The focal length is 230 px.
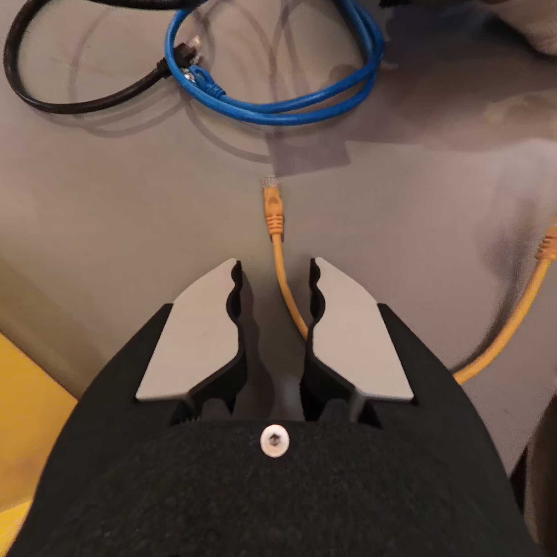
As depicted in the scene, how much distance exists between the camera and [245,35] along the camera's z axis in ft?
0.627

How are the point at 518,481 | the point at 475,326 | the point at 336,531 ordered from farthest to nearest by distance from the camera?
the point at 518,481, the point at 475,326, the point at 336,531

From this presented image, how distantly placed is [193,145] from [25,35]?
0.593 ft

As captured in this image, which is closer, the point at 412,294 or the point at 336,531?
the point at 336,531

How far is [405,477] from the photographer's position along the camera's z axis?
0.144ft

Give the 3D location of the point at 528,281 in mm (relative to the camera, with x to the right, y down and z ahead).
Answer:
(155, 2, 145)

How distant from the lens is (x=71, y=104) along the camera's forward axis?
16.5 centimetres

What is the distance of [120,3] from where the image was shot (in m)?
0.132

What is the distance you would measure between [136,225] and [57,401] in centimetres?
11.1

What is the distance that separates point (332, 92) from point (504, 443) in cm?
23.4

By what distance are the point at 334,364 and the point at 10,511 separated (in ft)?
0.400

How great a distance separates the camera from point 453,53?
0.185m

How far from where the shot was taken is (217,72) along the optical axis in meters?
0.184

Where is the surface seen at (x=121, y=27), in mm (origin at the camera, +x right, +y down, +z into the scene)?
(-131, -208, 194)

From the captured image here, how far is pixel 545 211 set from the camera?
0.158 metres

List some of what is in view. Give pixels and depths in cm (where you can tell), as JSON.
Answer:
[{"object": "yellow plug", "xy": [273, 209], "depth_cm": 14.9}, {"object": "yellow cord", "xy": [285, 289]}, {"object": "blue cord", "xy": [302, 112]}, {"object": "grey table", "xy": [120, 197], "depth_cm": 16.4}]

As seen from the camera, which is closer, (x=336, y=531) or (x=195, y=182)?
(x=336, y=531)

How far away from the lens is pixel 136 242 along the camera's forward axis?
0.157 m
